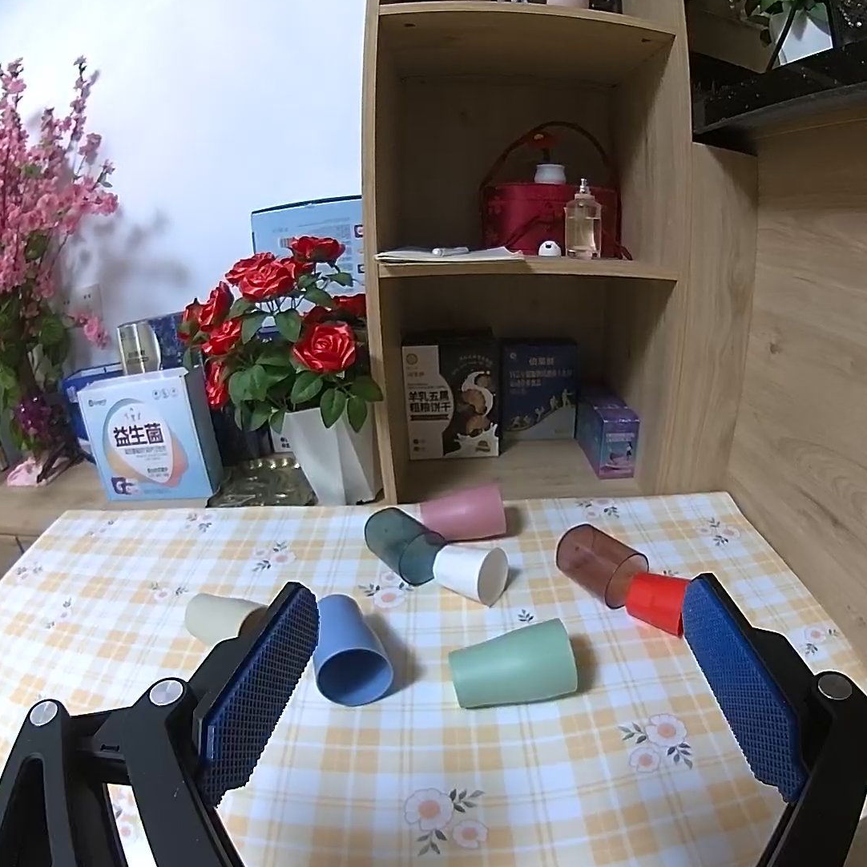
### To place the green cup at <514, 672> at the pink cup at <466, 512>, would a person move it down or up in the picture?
up

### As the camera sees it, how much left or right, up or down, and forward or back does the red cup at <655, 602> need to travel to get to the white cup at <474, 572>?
left 18.7 centimeters, up 2.9 centimeters and forward 3.5 centimeters

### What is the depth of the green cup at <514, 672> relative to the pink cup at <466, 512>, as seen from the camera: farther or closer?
closer

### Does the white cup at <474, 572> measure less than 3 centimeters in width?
no

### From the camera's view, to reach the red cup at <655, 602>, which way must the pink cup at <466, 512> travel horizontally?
right

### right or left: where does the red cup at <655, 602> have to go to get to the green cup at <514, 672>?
left

